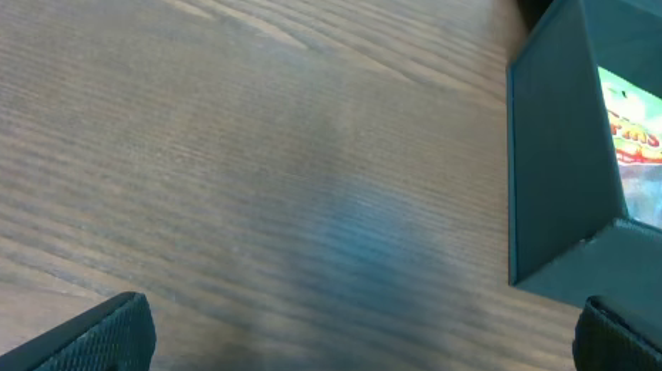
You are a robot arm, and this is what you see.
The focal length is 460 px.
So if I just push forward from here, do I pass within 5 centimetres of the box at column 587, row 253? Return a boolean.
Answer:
False
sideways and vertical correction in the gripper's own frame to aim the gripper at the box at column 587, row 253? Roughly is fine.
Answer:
Right: 10 centimetres and down: 5 centimetres
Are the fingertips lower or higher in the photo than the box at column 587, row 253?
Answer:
Lower
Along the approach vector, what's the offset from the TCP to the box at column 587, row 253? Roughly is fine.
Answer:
9 centimetres
